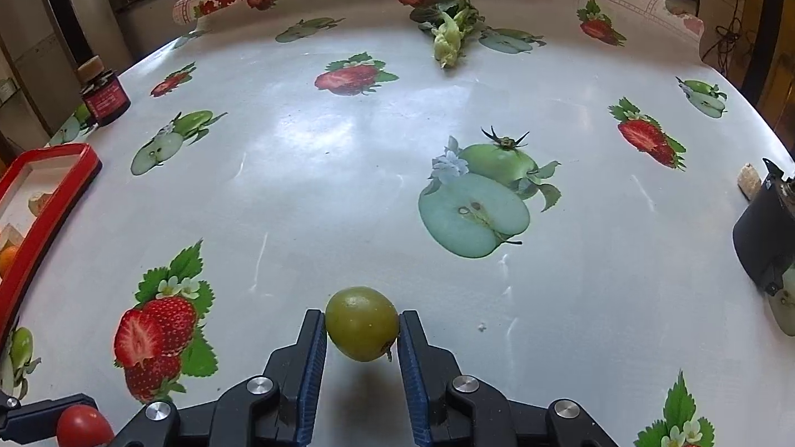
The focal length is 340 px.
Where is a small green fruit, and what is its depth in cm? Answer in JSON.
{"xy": [362, 331], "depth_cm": 11.2}
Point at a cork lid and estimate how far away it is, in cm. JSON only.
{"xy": [91, 69], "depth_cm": 29.2}
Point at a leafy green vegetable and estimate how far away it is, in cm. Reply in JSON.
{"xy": [448, 33], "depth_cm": 27.3}
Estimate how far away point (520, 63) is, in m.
0.277
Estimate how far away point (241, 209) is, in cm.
19.8
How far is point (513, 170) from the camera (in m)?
0.189
